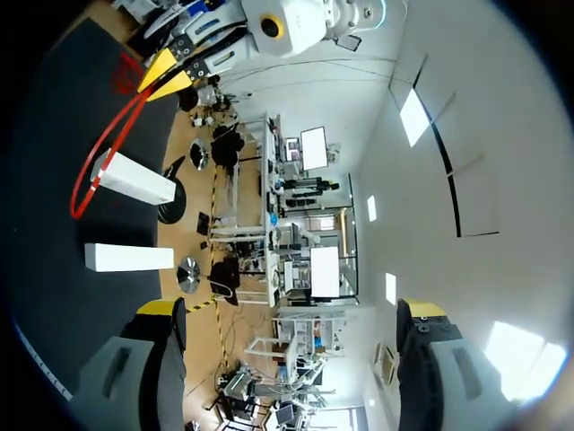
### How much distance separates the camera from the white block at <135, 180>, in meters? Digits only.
0.36

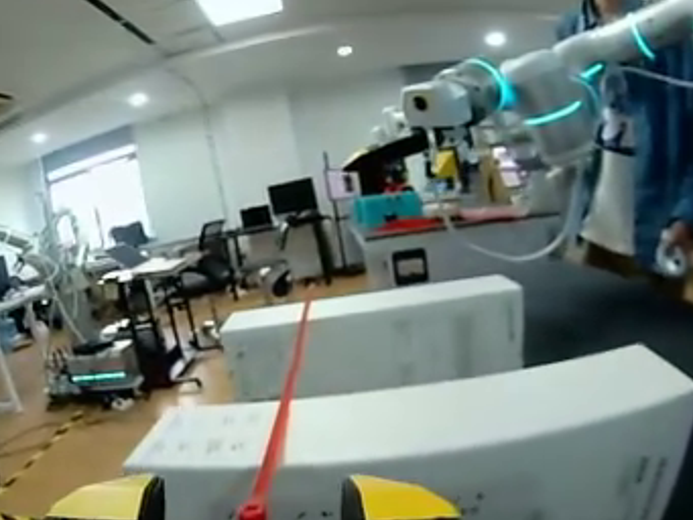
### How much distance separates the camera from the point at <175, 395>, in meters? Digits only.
2.33

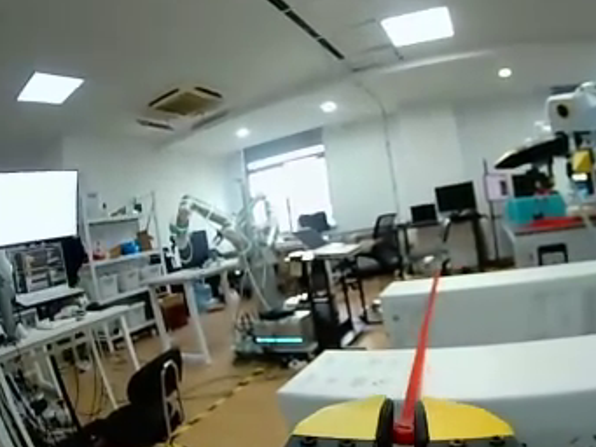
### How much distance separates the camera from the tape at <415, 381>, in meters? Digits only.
0.16

